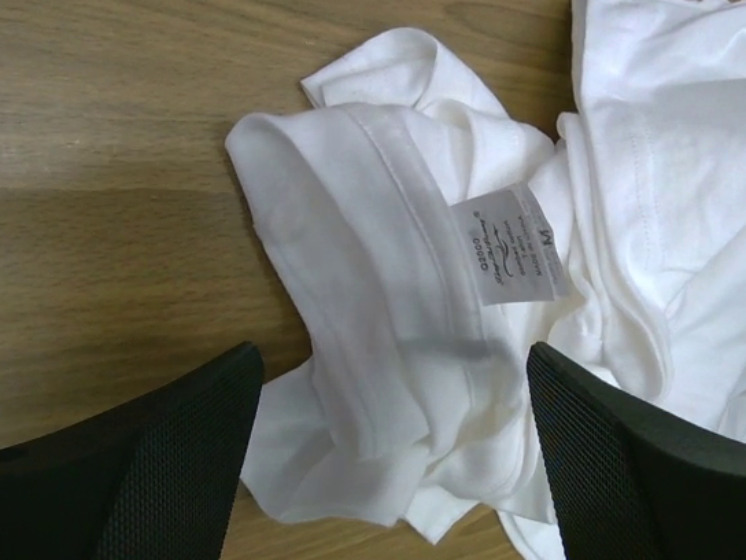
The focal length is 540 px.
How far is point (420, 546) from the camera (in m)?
0.226
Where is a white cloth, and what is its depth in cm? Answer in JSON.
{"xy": [691, 187], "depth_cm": 18.1}
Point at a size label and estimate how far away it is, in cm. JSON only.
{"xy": [506, 231], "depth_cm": 13.4}
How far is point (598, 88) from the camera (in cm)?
19.7
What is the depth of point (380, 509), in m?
0.162
